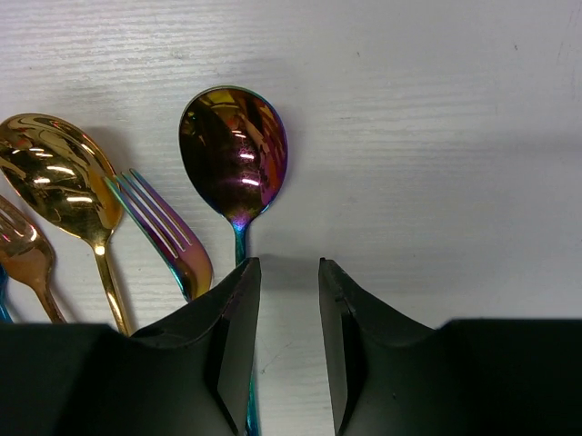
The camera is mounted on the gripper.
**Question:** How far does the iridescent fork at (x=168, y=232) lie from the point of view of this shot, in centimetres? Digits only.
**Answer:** 14

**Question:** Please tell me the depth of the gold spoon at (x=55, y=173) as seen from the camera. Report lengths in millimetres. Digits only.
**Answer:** 125

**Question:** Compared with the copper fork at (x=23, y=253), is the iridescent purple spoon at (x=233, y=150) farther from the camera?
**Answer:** No

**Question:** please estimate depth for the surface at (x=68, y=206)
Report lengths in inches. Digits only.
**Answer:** 5

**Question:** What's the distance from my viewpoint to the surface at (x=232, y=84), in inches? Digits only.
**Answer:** 5

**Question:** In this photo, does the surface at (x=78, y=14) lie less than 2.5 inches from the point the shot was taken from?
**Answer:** No

